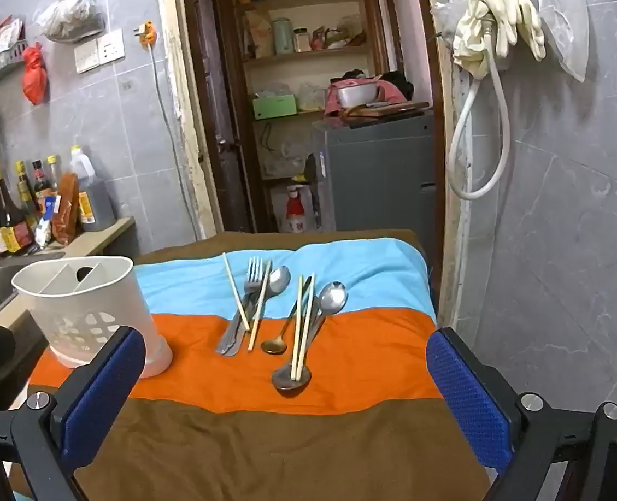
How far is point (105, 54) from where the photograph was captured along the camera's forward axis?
2.227 ft

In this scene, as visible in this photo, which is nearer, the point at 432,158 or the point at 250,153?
the point at 432,158

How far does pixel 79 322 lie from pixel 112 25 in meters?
0.830

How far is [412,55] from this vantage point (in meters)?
1.450

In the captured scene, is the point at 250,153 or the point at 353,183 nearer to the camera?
the point at 353,183

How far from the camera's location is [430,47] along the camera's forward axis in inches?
30.81

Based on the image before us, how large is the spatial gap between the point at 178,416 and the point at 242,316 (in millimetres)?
161

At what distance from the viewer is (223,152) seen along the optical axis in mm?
1481

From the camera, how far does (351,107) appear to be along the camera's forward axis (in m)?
1.343

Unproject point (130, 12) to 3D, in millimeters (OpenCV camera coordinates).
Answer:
(-466, -636, 635)

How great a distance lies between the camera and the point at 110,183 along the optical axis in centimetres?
85.3

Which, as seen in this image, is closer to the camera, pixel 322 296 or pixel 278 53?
pixel 322 296

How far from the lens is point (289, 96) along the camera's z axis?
1.808 meters

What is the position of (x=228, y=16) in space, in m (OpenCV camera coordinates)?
(-0.454, -1.389, 1.605)

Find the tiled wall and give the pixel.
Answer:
(601, 195)

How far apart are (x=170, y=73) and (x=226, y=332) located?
69.9 centimetres

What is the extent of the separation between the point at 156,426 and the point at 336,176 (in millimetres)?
1067

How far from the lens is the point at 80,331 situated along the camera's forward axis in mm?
291
